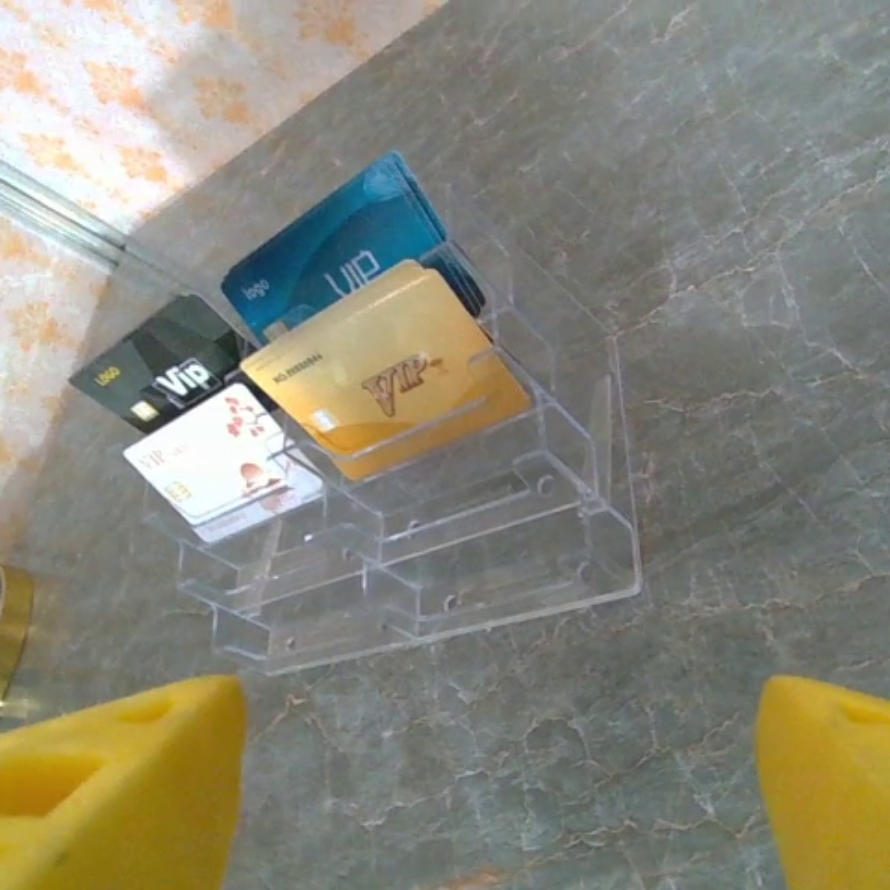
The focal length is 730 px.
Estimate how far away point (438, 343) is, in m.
0.226
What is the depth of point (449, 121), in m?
0.432
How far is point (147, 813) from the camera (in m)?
0.069
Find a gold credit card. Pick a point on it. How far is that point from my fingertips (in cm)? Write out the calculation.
Where the fingertips would meet: pixel (503, 711), depth: about 9.3 cm
Gold credit card: pixel (392, 375), depth: about 23.8 cm
Forward = object depth - fingertip depth = 23.8 - 9.3 = 14.5 cm
Right of the fingertips: about -3.6 cm
Down from the fingertips: about -5.6 cm
Distance = sqrt(forward^2 + right^2 + down^2) = sqrt(14.5^2 + (-3.6)^2 + (-5.6)^2) = 16.0 cm
